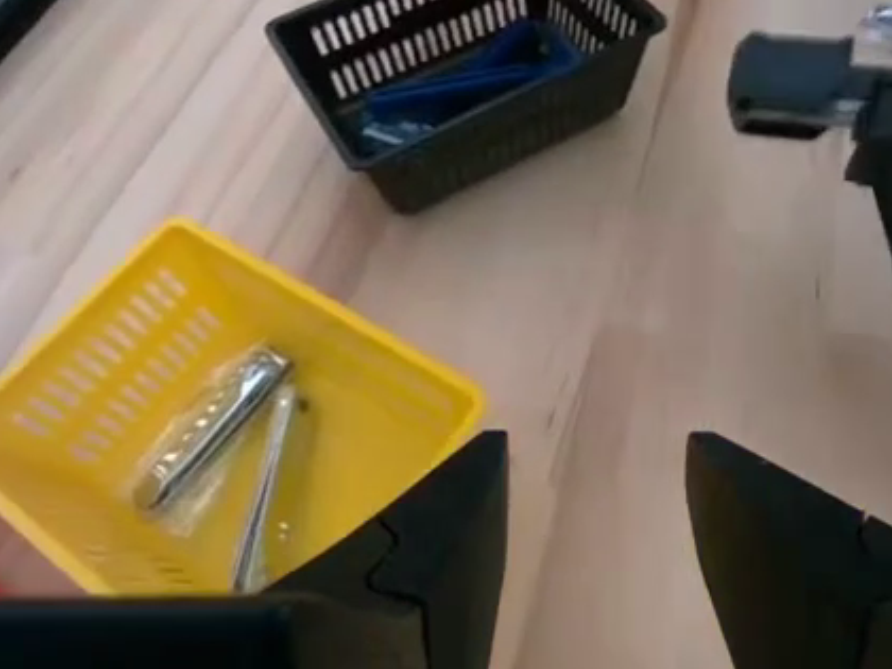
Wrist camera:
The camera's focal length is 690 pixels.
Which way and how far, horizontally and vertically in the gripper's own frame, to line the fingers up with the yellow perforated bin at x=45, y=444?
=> The gripper should go 19.2cm left and 6.3cm down.
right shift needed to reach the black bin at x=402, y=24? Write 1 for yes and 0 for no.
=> 0
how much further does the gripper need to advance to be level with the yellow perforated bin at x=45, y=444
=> The yellow perforated bin at x=45, y=444: 12.6cm.
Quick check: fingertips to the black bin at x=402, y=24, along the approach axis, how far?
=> I'd say 28.8cm.
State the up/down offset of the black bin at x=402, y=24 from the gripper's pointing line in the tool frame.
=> 9.2cm up relative to the gripper axis.
